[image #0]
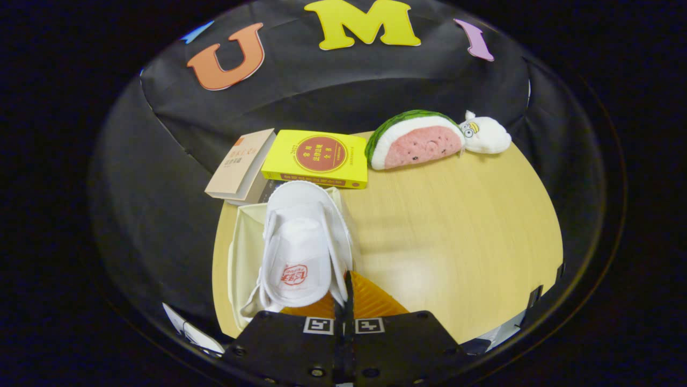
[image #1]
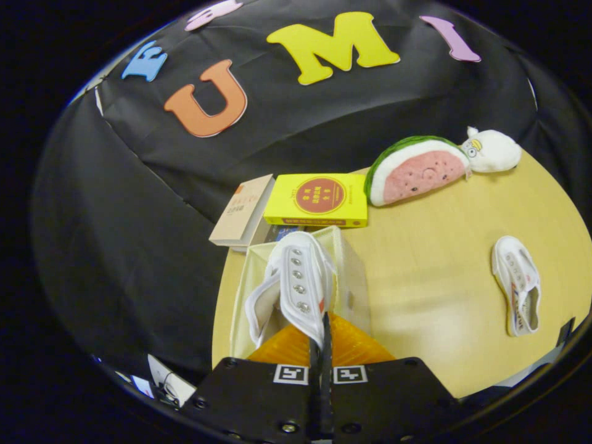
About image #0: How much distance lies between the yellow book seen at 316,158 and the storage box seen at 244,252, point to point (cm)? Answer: 29.9 cm.
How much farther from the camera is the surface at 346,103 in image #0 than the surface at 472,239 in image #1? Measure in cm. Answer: 26.1 cm.
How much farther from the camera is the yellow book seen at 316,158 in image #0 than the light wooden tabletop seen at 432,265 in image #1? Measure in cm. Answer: 9.5 cm.
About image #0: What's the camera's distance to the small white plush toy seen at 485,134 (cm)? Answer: 36.7 cm.
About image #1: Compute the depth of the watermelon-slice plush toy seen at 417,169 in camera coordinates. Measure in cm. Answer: 38.0 cm.
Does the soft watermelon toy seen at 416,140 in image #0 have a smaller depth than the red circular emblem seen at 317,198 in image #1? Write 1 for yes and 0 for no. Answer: 1
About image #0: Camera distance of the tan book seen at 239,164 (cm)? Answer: 41.7 cm.
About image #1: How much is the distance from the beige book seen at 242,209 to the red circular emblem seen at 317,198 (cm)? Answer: 23.2 cm.
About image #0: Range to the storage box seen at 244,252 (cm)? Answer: 24.4 cm.
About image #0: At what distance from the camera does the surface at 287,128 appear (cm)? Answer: 61.6 cm.
